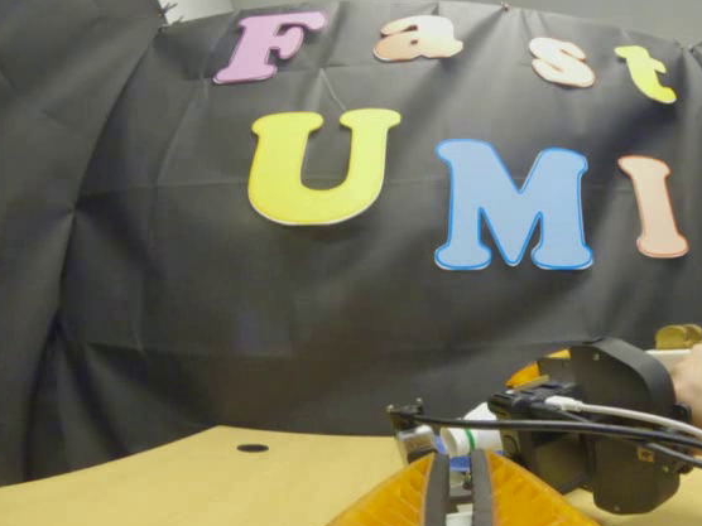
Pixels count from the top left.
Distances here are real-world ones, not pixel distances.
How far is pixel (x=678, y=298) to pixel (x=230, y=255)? ~40.8 inches
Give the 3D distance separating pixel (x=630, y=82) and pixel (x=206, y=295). ~51.2 inches
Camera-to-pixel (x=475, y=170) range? ~33.4 inches
